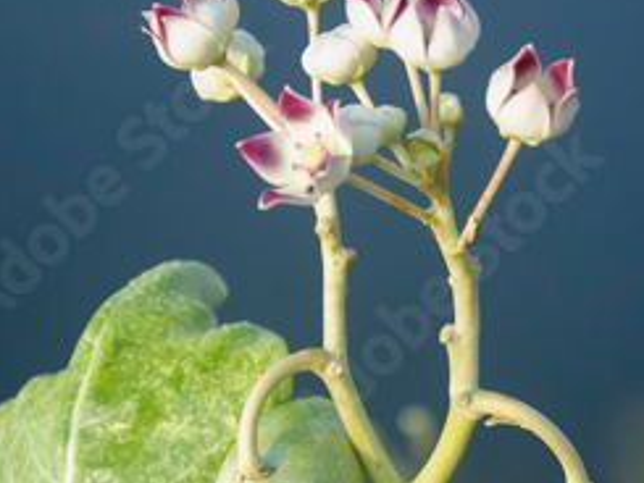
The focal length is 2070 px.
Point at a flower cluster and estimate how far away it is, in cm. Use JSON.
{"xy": [345, 61], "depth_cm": 52.5}
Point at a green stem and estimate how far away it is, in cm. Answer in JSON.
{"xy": [340, 358], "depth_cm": 52.3}
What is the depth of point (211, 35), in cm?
51.6
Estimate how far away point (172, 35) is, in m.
0.51
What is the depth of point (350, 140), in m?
0.50
